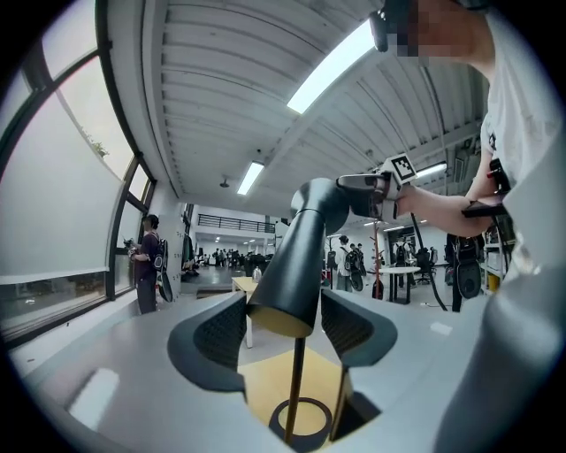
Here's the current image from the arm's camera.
i need the depth for point (252, 159)
Give it in m. Leave out the unit.
2.38
the depth at point (233, 193) (m)? Leave out the unit.
3.71
Point (294, 123) — depth (m)? Leave out the unit.
1.60
distance camera point (309, 134)
Give it in m. Leave out the unit.
1.79
Compute the depth of point (174, 229) in camera coordinates. Give it in m. Leave out the unit.
2.26
Give me the range from the camera to point (236, 153). Give it in m. Leave out the unit.
2.18
For this image, determine the depth of point (210, 157). Give it in m. Leave out the unit.
2.22
distance point (294, 123) and point (236, 153)
Give it in m. Leave out the unit.
1.16
